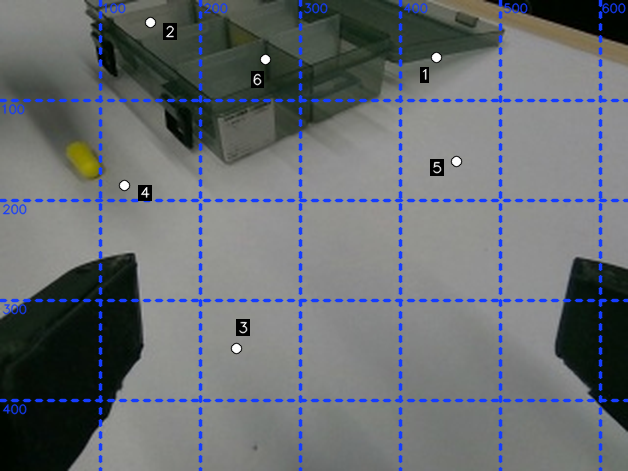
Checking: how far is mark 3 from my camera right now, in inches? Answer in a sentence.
Mark 3 sits 6.7 inches from the camera.
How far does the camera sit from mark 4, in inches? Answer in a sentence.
Mark 4 has a depth from the camera of 9.3 inches.
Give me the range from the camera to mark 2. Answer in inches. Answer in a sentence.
In this image, the depth of mark 2 is roughly 12.2 inches.
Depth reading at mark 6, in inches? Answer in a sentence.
The depth of mark 6 is 10.7 inches.
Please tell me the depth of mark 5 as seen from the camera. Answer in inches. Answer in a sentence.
Mark 5 sits 9.9 inches from the camera.
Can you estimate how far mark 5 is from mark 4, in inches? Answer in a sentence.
As the crow flies, mark 4 to mark 5 is 7.5 inches.
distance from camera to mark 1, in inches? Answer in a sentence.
The camera's distance to mark 1 comes out to 13.4 inches.
